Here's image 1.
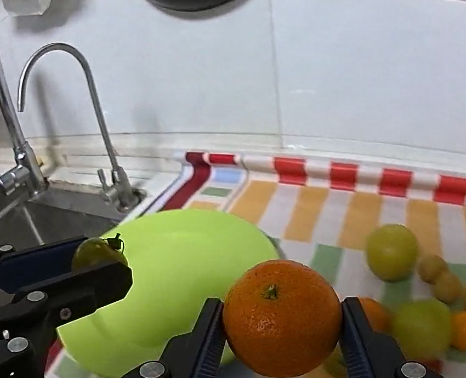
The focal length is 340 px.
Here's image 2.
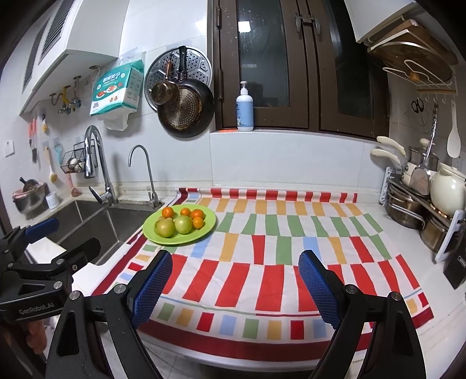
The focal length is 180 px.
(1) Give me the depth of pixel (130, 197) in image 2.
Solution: Roughly 74.5 centimeters.
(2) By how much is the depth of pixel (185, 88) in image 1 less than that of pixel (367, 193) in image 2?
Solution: 12.2 centimeters.
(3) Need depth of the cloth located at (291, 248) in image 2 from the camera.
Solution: Roughly 40.9 centimeters.
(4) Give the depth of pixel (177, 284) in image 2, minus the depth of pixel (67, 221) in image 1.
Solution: -18.7 centimeters.
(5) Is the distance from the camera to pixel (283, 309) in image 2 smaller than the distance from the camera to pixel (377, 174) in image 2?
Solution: Yep.
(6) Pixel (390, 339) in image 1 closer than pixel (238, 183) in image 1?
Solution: Yep.
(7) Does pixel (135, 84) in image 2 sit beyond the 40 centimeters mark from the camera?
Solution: Yep.
